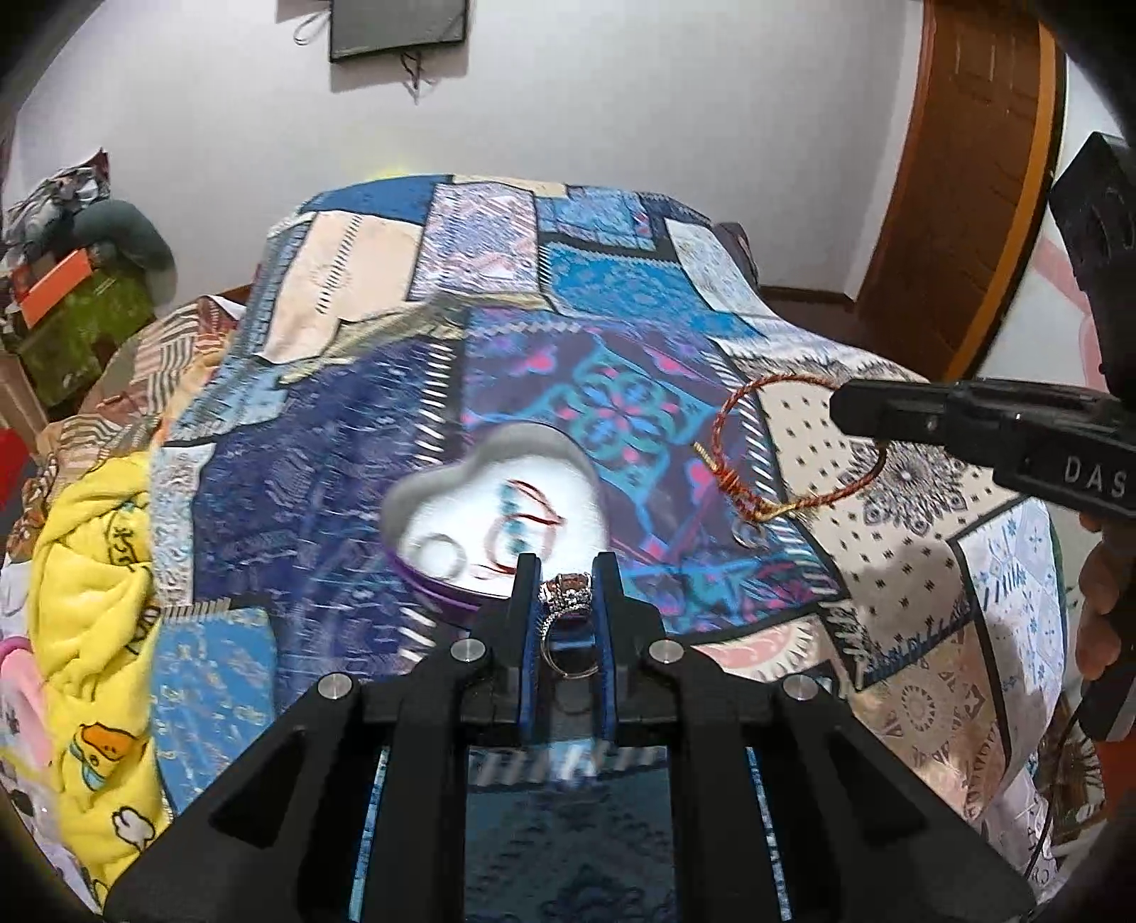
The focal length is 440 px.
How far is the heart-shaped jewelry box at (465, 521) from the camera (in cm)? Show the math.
Actual span ≈ 9.5 cm
Edges: (388, 546), (598, 481)
Span in pixels = √((598 − 388)² + (546 − 481)²) = 220 px
Depth = focal length × actual span ÷ span in pixels = 440 × 9.5 ÷ 220 = 19.0 cm
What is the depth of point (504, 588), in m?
0.16
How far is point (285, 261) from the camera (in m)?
0.43
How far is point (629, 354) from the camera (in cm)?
29.3
